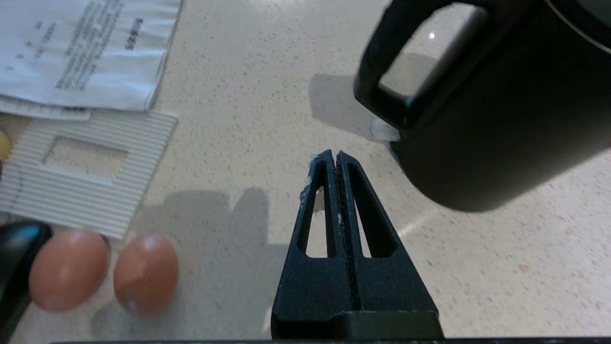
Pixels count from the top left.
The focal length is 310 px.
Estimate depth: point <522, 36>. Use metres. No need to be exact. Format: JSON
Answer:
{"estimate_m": 0.15}
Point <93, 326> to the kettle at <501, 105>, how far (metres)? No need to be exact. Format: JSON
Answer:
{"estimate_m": 0.33}
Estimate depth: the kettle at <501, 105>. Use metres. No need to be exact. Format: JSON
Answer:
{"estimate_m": 0.18}
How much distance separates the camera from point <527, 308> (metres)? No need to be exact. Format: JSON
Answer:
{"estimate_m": 0.26}
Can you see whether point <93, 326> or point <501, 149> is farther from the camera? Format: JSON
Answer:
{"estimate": "point <93, 326>"}
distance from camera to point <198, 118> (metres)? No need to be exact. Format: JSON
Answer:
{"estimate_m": 0.31}
